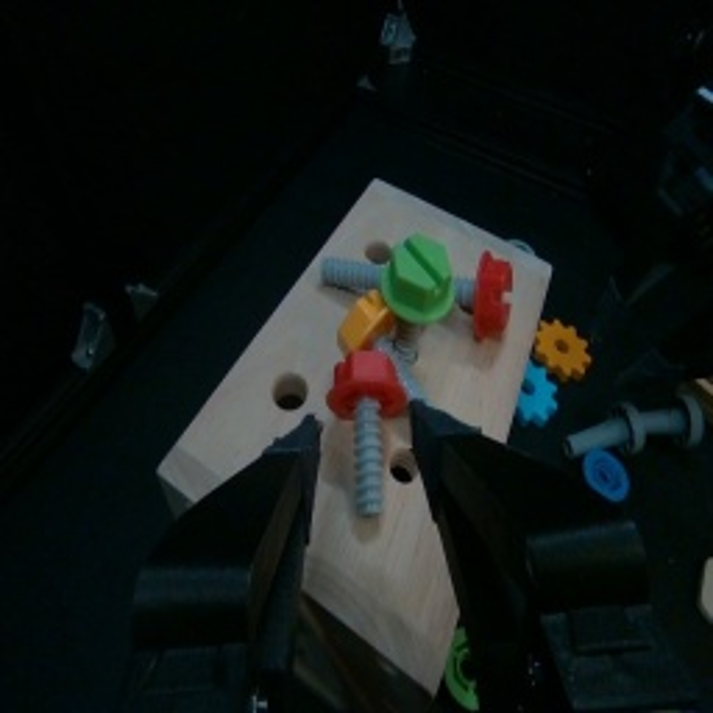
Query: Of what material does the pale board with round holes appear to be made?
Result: Wood
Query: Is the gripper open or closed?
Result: Open
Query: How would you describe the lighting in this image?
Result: The scene is dimly lit, with much of the background in deep shadow.
Query: Could you tell me how far apart the spot at (54, 463) and the red bolt at (371, 421) really are in inches?
Result: 9.9 in
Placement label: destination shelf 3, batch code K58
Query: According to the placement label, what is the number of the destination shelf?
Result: Shelf 3
